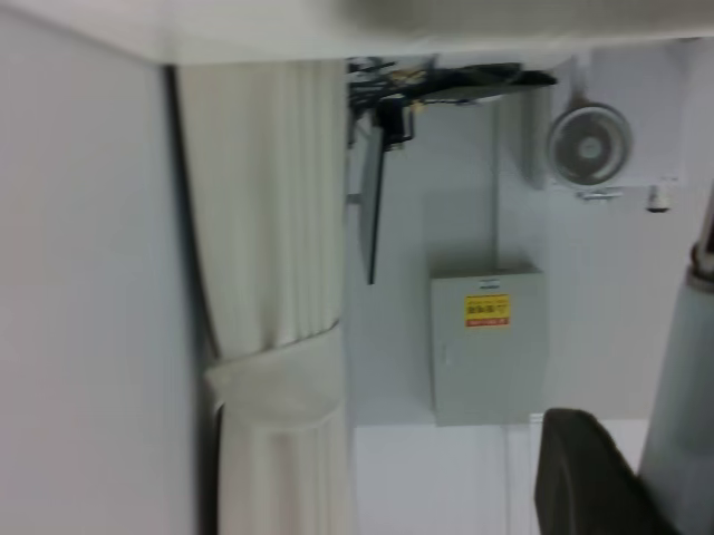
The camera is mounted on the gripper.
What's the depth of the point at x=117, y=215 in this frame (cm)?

61.1 cm

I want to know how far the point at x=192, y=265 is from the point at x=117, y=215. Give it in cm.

23.8 cm

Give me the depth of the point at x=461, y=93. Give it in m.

2.178 m

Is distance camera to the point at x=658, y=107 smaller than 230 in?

yes

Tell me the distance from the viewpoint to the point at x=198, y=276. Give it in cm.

85.9 cm

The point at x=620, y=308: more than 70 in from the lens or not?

yes

